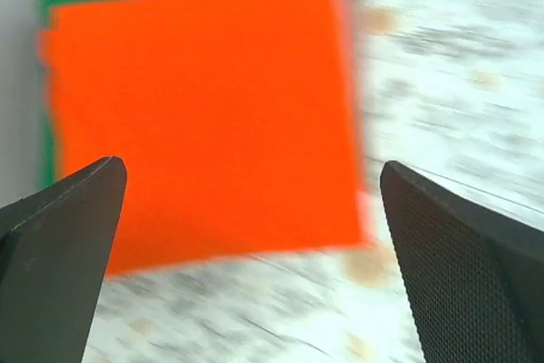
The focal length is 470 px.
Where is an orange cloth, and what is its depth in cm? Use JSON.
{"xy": [216, 86], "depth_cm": 36.1}
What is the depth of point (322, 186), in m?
0.344
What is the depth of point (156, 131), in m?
0.356
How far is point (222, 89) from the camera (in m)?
0.361
